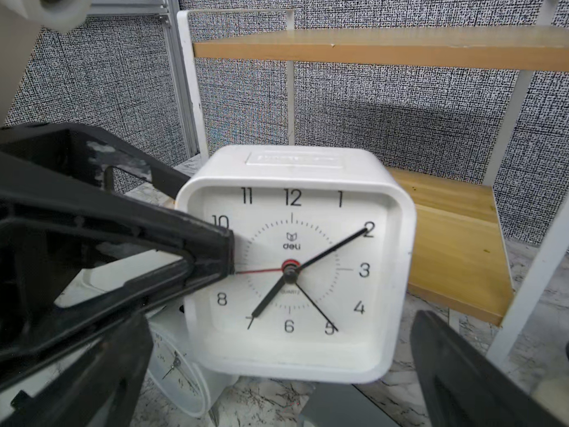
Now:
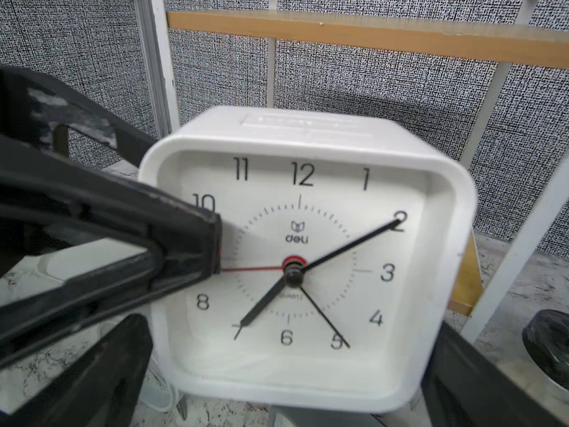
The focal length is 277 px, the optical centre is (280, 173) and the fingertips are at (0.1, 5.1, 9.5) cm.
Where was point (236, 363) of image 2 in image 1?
[250, 347]
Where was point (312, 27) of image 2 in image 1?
[325, 48]
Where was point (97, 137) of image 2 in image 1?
[137, 174]
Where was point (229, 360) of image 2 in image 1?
[245, 345]
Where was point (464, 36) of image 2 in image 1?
[471, 47]
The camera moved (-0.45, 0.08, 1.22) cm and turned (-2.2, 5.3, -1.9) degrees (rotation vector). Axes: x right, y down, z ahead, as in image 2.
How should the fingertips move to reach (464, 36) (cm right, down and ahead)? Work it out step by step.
Match in image 1: (471, 47)
Lens distortion: small
With the camera's turn undone = (471, 47) rotated by (2.2, -5.3, 1.9) degrees = (442, 47)
Disparity in x = 442 - 464 = -22 px
Pixels from centre = 442 - 280 = 162 px
Depth = (focal length · move right - pixels from centre · move ahead) / disparity = (277 · (-0.45) - 162 · 1.22) / (-22) = (-124.65 - 197.64) / (-22) = -322.29 / (-22) = 14.6 cm
Right of the camera ≈ 9.7 cm
Down from the camera ≈ -6.8 cm
From the fingertips = (right, down, depth) - fingertips = (9.7, -6.8, 14.6) - (0.1, 5.1, 9.5) = (9.6, -11.9, 5.1) cm
If I closed now, would that point be between the fingertips? no
